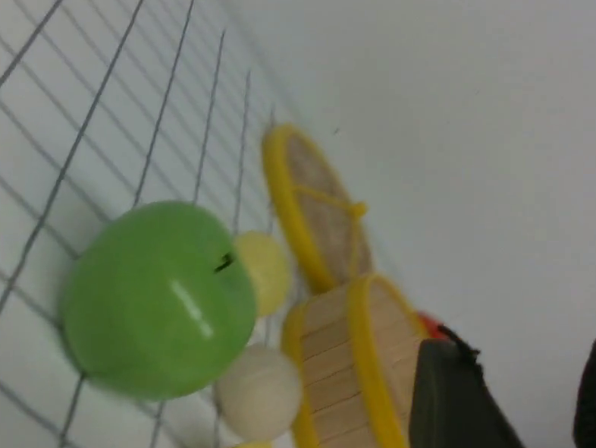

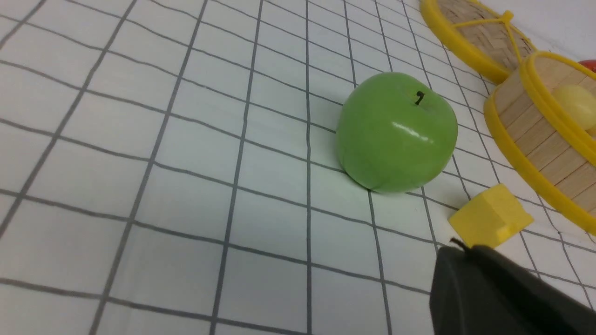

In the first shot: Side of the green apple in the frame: left.
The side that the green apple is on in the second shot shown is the right.
